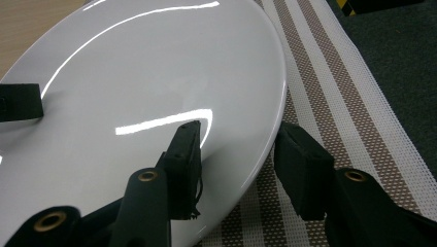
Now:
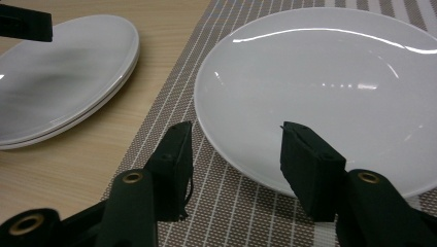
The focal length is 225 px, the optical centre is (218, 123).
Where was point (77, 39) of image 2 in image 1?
out of view
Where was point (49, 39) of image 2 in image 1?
moved
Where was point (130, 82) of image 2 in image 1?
out of view
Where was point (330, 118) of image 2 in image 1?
hidden
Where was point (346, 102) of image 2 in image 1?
hidden
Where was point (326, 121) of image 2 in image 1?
hidden
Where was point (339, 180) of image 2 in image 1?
on the gripper
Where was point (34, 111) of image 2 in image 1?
out of view
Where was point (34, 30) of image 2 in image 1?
moved
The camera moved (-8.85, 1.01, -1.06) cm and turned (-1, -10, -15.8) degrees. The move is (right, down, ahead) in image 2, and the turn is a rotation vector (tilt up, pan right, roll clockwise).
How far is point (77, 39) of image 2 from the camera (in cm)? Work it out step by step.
Same point in image 1: out of view, so can't triangulate
Depth by eye: about 30.2 cm
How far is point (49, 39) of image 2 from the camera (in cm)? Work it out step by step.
Same point in image 1: it moved, so can't triangulate
Depth by eye: about 18.9 cm
